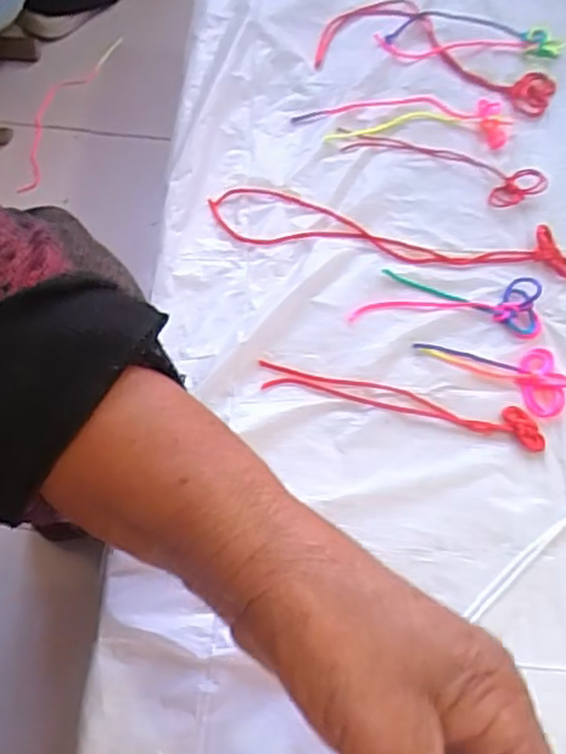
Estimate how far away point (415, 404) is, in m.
0.361
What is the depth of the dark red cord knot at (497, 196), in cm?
43.4
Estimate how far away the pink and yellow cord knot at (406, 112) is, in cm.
45.4
